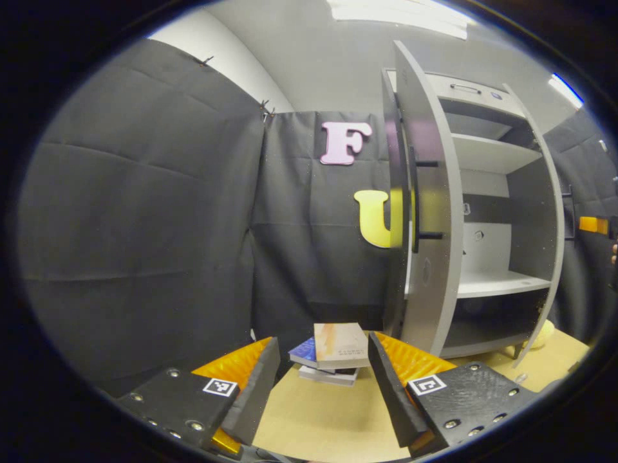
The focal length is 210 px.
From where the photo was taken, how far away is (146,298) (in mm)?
479

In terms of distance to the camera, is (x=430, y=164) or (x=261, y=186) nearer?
(x=430, y=164)

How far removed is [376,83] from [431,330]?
2.77 m

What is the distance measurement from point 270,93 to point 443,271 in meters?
2.55

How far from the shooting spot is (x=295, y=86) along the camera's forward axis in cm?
206.5

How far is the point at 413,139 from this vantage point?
1.127 ft

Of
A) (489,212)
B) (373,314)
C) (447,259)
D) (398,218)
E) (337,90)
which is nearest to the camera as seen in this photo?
(447,259)

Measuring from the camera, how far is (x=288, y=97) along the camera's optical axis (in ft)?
7.64

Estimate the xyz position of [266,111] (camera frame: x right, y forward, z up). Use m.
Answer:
(-0.280, 1.102, 0.881)

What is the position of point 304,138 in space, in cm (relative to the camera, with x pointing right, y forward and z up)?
(-3.1, 104.4, 59.0)

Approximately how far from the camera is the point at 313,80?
1921 millimetres

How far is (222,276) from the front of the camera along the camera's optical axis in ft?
2.62

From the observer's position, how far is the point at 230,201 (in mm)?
867

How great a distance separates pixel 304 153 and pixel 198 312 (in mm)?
995

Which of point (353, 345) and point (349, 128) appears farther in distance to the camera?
point (349, 128)

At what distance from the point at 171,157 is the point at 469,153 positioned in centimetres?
102.7

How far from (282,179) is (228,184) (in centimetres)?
28.1

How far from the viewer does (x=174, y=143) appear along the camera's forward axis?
1.913ft

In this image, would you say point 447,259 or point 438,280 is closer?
point 447,259

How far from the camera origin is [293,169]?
1016 mm

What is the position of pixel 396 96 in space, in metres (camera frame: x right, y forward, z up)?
(0.248, 0.433, 0.447)

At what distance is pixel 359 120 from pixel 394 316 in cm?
116.5

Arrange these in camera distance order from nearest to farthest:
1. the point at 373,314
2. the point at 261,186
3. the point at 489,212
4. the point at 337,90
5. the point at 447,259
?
the point at 447,259
the point at 489,212
the point at 373,314
the point at 261,186
the point at 337,90
